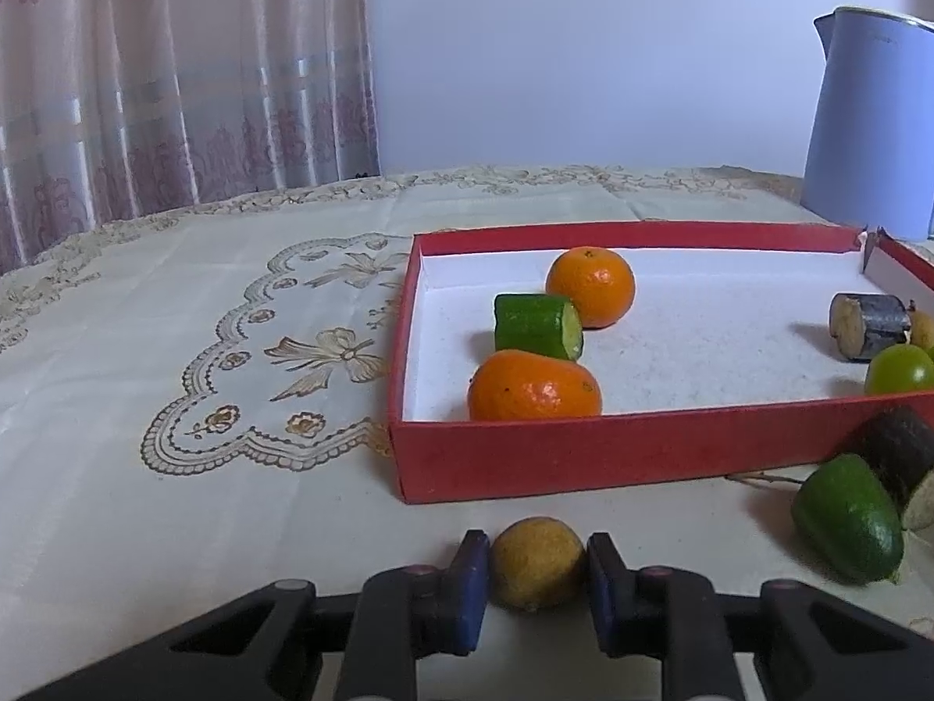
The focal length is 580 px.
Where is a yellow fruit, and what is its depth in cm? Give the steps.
Location: (538, 555)
Endpoints: (533, 517), (542, 607)
Span in pixels = √((542 - 533)² + (607 - 517)²) = 90 px
Actual span ≈ 2.3 cm
Depth = focal length × actual span / span in pixels = 580 × 2.3 / 90 = 14.8 cm
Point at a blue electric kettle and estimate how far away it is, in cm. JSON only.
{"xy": [880, 142], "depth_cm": 44.7}
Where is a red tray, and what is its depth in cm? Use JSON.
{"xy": [733, 389], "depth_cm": 25.0}
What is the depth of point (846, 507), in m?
0.156
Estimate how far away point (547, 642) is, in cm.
14.5
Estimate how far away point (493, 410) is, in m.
0.183
